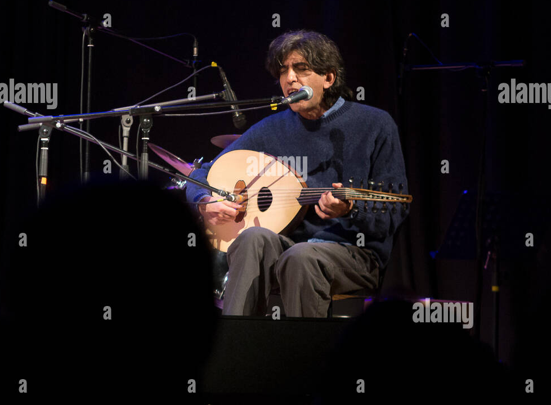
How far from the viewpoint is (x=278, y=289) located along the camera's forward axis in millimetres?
5588

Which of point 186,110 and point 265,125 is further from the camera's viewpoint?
point 265,125

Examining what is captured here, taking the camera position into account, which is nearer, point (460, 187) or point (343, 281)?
point (343, 281)

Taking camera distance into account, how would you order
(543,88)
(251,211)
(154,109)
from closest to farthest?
(154,109) → (251,211) → (543,88)

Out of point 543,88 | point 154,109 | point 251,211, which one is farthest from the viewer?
point 543,88

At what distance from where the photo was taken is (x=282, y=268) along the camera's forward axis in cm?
510

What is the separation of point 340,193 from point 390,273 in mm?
2269

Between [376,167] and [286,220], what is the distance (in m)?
0.51

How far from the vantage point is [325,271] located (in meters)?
5.11

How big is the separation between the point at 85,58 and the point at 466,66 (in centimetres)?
272

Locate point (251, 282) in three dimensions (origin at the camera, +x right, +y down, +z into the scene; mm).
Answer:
(-90, 297, 5131)

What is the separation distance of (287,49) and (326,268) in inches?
54.1

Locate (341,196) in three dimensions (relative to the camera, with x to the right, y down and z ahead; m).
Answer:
(0.25, -0.02, 5.25)

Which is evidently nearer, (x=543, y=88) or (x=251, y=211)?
(x=251, y=211)

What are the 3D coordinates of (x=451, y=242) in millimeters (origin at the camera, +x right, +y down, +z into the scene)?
(683, 156, 5329)

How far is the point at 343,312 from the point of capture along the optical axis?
6534 mm

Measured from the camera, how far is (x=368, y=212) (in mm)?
5359

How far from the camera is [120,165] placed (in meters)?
5.74

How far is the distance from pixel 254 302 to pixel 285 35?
1637 millimetres

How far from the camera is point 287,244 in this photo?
18.0 ft

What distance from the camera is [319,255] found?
5.08 metres

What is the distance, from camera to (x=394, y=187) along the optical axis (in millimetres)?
5597

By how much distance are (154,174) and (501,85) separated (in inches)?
88.5
